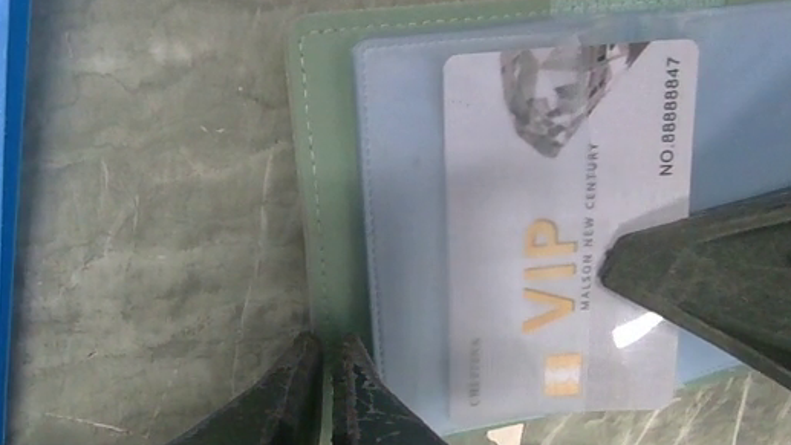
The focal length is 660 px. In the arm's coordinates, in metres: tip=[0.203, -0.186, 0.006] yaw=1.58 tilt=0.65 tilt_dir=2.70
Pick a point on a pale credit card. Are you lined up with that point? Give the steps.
Pale credit card: pixel (569, 115)
Where the gripper would land if lowered straight down: (323, 336)
Offset right in the picture ≈ 0.052 m
Offset up in the picture ≈ 0.050 m
Picture right, in the arm's axes = (cos(yaw), sin(yaw)) = (cos(1.58), sin(1.58)) = (-0.009, 1.000)
Picture up, in the arm's axes = (-sin(yaw), cos(yaw)) = (-1.000, -0.009)
Move = offset right × picture right + offset up × picture up = 0.052 × (-0.009, 1.000) + 0.050 × (-1.000, -0.009) = (-0.050, 0.052) m
New position = tip + move = (0.203, -0.186) + (-0.050, 0.052) = (0.153, -0.134) m
Length of the move = √((-0.050)² + 0.052²) = 0.072 m
Lined up (within 0.02 m)? 0.072 ≥ 0.02, so no
